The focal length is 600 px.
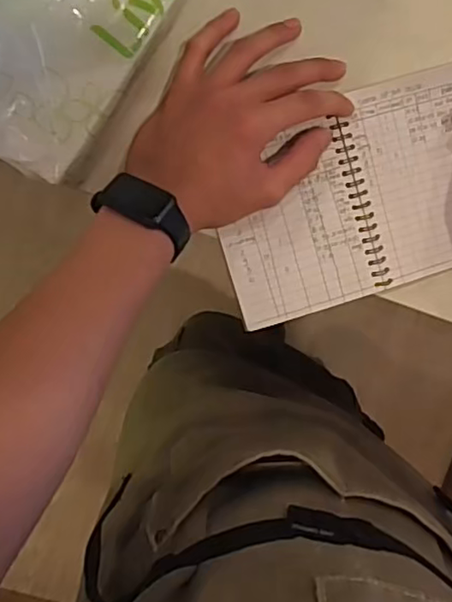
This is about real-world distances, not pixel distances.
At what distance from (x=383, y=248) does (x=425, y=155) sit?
7.6 centimetres

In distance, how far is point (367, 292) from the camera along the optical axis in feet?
1.401

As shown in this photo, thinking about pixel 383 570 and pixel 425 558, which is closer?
pixel 383 570

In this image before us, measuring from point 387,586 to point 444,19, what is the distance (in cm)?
37.2

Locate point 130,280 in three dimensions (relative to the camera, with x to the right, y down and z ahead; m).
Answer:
(-0.053, -0.013, 0.349)

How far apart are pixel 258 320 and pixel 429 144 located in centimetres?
18.0

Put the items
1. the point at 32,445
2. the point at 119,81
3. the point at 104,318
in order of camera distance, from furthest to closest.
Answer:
the point at 119,81
the point at 104,318
the point at 32,445

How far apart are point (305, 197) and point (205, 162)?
0.088 metres

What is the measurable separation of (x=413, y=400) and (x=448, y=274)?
101.0cm

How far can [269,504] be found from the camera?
1.361ft

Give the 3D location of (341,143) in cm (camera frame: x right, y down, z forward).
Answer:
(8.3, -11.4, 41.3)

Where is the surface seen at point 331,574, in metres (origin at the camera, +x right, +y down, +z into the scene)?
(0.057, 0.144, 0.326)

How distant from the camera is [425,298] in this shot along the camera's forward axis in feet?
1.451

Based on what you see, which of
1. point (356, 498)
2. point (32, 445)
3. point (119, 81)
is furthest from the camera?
point (356, 498)

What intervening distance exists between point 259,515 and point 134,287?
0.578 feet

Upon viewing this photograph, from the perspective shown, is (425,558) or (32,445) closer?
(32,445)

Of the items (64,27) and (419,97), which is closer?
(64,27)

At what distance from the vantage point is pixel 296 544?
365mm

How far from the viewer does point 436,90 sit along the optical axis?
1.327 ft

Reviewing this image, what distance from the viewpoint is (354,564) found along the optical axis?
1.110 feet

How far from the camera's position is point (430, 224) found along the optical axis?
427 mm

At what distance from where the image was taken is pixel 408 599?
315 mm

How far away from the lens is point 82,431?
333 mm
